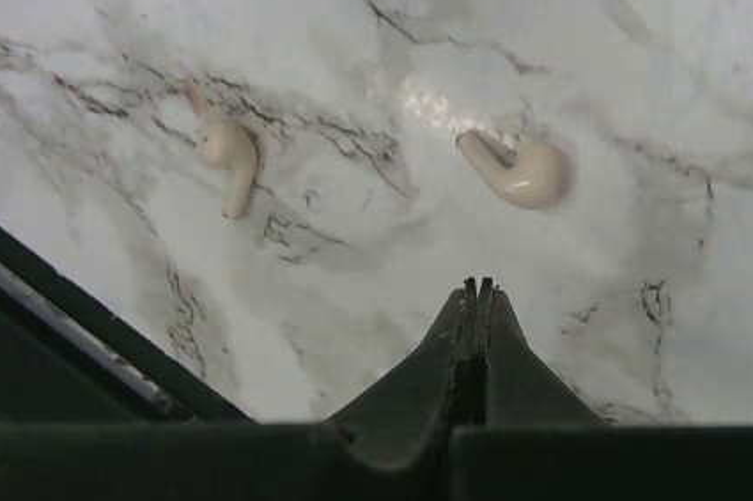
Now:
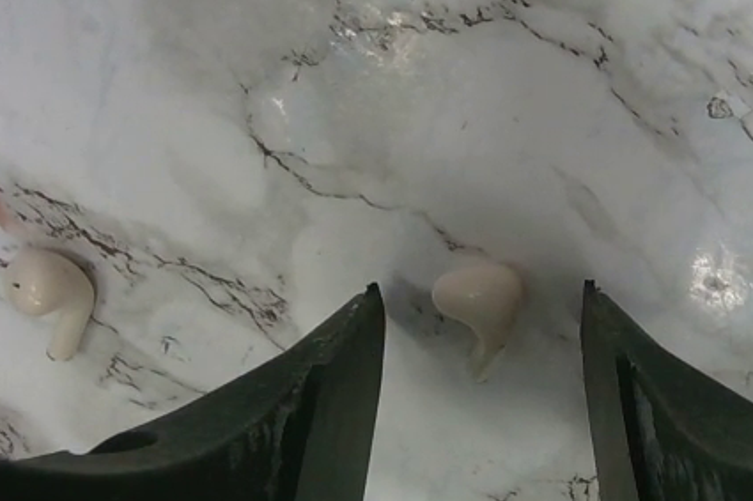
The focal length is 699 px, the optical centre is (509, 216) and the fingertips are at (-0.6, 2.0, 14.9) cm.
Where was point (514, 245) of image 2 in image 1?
[568, 60]
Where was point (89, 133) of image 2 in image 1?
[257, 24]
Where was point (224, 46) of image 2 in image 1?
out of view
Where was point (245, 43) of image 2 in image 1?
out of view
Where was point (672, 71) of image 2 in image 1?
out of view
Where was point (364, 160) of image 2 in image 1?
[450, 8]
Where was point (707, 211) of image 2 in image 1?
[719, 3]
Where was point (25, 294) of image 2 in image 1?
[209, 145]
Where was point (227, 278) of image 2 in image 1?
[353, 129]
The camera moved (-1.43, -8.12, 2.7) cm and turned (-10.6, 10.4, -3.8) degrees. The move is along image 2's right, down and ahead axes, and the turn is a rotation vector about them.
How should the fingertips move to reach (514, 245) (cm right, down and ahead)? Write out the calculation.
Match in image 1: (568, 60)
Lens distortion: small
With the camera's turn undone = (568, 60) rotated by (10.6, -10.4, 3.8) degrees = (456, -83)
Shift in y = -83 - 245 = -328 px
Pixels from centre = -83 - 216 = -299 px
Depth = (focal length * move down - pixels from centre * move ahead) / shift = (699 * (-8.12) - (-299) * 2.7) / (-328) = (-5675.88 - (-807.3)) / (-328) = -4868.58 / (-328) = 14.8 cm
Right of the camera = (x - centre x) * depth / focal length = (514 - 509) * 14.8 / 699 = 0.1 cm
Down from the camera = (y - centre y) * depth / focal length = (245 - 216) * 14.8 / 699 = 0.6 cm
From the fingertips = (right, down, depth) - fingertips = (0.1, 0.6, 14.8) - (-0.6, 2.0, 14.9) = (0.7, -1.4, -0.1) cm
Between the fingers? maybe
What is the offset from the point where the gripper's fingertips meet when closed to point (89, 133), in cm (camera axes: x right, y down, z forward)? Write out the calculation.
Match in image 1: (257, 24)
Lens distortion: small
With the camera's turn undone = (257, 24) rotated by (10.6, -10.4, 3.8) degrees = (95, -175)
Shift in y = -175 - 133 = -308 px
Pixels from centre = -175 - 216 = -391 px
Depth = (focal length * move down - pixels from centre * move ahead) / shift = (699 * (-8.12) - (-391) * 2.7) / (-308) = (-5675.88 - (-1055.7)) / (-308) = -4620.18 / (-308) = 15.0 cm
Right of the camera = (x - centre x) * depth / focal length = (89 - 509) * 15.0 / 699 = -9.0 cm
Down from the camera = (y - centre y) * depth / focal length = (133 - 216) * 15.0 / 699 = -1.8 cm
From the fingertips = (right, down, depth) - fingertips = (-9.0, -1.8, 15.0) - (-0.6, 2.0, 14.9) = (-8.4, -3.8, 0.1) cm
Between the fingers? no
